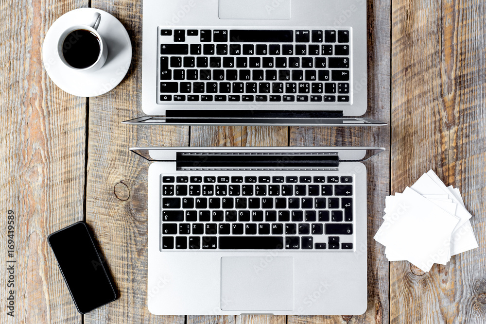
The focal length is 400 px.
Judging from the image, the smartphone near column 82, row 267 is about 5in long.
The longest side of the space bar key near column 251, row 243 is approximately 4in.
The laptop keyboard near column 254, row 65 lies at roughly 23in from the camera.
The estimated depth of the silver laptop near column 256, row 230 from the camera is 23in.
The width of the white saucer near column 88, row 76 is 5in.
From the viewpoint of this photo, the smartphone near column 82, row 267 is 24in away.
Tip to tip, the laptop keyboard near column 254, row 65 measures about 11in.
